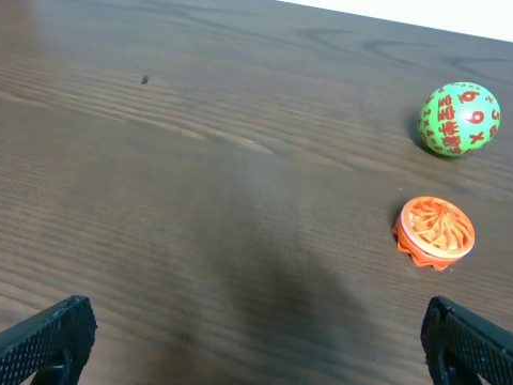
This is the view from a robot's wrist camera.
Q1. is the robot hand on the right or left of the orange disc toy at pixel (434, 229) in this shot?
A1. Left.

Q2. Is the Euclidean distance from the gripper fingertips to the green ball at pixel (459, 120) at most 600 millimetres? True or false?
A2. True.

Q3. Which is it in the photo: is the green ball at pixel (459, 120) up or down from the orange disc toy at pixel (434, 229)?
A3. Up.

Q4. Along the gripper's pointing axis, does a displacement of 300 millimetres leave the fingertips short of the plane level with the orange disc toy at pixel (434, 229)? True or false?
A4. False.

